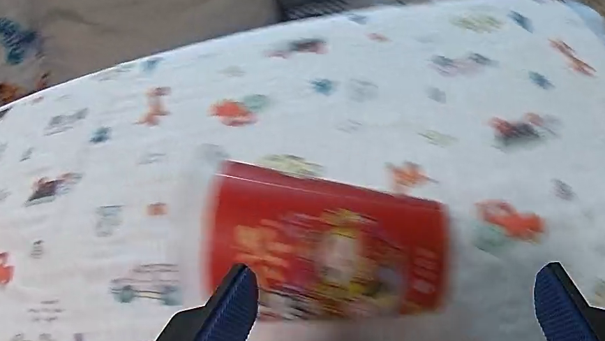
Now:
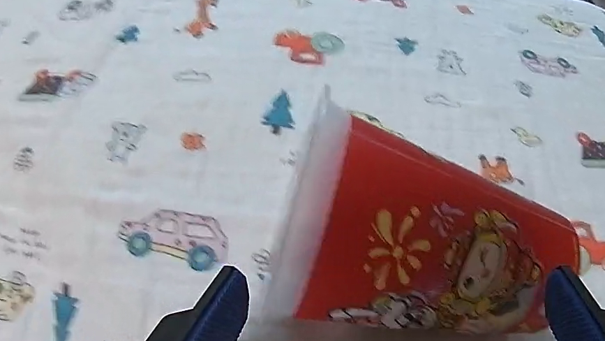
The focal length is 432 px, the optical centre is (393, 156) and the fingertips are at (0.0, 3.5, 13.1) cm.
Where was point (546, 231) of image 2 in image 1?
[411, 218]
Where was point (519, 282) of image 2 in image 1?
[379, 265]
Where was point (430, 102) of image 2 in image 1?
[343, 130]
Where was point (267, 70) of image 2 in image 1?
[209, 138]
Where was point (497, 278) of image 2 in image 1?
[358, 265]
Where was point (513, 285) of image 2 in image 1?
[376, 268]
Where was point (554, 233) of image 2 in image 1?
[420, 218]
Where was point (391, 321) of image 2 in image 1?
[288, 313]
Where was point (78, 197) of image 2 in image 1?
[79, 269]
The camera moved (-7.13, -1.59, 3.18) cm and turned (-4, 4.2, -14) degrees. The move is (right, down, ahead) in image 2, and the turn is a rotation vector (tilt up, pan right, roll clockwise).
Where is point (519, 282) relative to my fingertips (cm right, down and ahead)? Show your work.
In image 1: (379, 265)
Lens distortion: small
Without the rotation = (379, 265) rotated by (4, -4.2, 14) degrees = (326, 224)
Shift in x = 326 - 519 = -193 px
Pixels from centre = 326 - 393 = -67 px
Depth = (focal length × move right - pixels from centre × move ahead) / shift = (432 × (-7.13) - (-67) × 3.18) / (-193) = (-3080.16 - (-213.06)) / (-193) = -2867.1 / (-193) = 14.9 cm
Right of the camera ≈ 4.6 cm
Down from the camera ≈ 4.6 cm
Offset = (right, down, depth) - fingertips = (4.6, 4.6, 14.9) - (0.0, 3.5, 13.1) = (4.6, 1.1, 1.8) cm
Between the fingers? maybe
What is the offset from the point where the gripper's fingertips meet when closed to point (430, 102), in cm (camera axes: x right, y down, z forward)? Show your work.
In image 1: (343, 130)
Lens distortion: small
Without the rotation = (343, 130) rotated by (4, -4.2, 14) degrees = (322, 84)
Shift in x = 322 - 430 = -108 px
Pixels from centre = 322 - 393 = -71 px
Depth = (focal length × move right - pixels from centre × move ahead) / shift = (432 × (-7.13) - (-71) × 3.18) / (-108) = (-3080.16 - (-225.78)) / (-108) = -2854.38 / (-108) = 26.4 cm
Right of the camera = (x - centre x) × depth / focal length = (430 - 393) × 26.4 / 432 = 2.3 cm
Down from the camera = (y - centre y) × depth / focal length = (102 - 156) × 26.4 / 432 = -3.3 cm
Offset = (right, down, depth) - fingertips = (2.3, -3.3, 26.4) - (0.0, 3.5, 13.1) = (2.3, -6.8, 13.3) cm
Between the fingers? no
